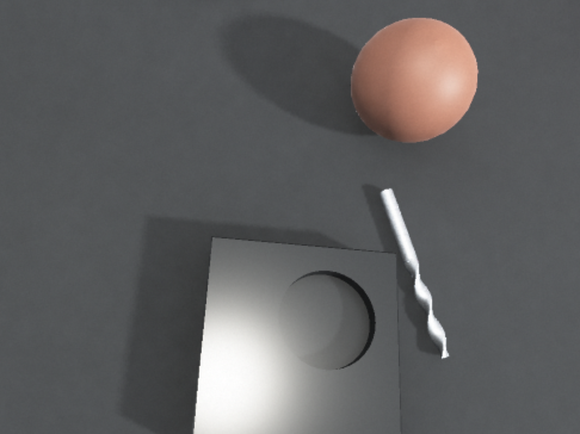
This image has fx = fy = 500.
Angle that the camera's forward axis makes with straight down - 21°
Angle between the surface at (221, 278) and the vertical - 90°
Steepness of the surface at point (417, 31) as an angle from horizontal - 22°
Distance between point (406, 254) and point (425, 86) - 2.3 inches
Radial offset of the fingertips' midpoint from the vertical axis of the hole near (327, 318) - 1.6 inches
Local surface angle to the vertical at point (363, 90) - 11°
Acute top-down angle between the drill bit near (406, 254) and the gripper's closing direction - 76°
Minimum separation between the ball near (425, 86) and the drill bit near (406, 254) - 0.7 inches
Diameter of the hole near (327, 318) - 1.2 inches
